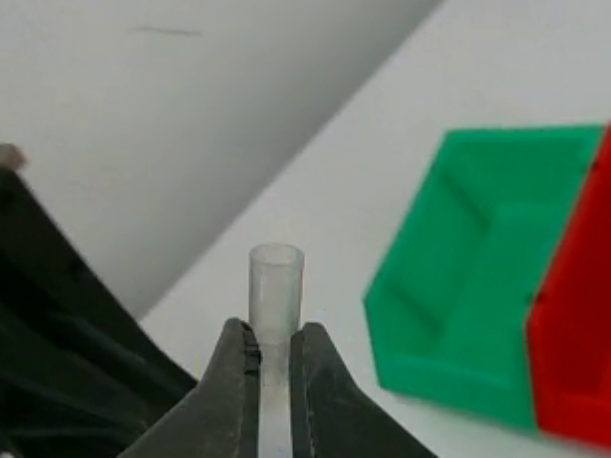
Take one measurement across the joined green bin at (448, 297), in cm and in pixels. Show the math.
Real span ≈ 18.1 cm
Edges: (440, 401), (504, 129)
Span in the image = √((504 − 440)² + (401 − 129)²) = 279 px
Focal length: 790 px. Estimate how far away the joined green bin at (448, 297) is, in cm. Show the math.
Depth = focal length × real span / span in the image = 790 × 18.1 / 279 = 51.3 cm
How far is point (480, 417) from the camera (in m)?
0.490
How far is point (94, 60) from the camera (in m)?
0.793
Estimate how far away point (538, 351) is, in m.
0.411
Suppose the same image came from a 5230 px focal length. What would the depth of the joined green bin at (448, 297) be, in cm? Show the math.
Depth = focal length × real span / span in the image = 5230 × 18.1 / 279 = 339.3 cm
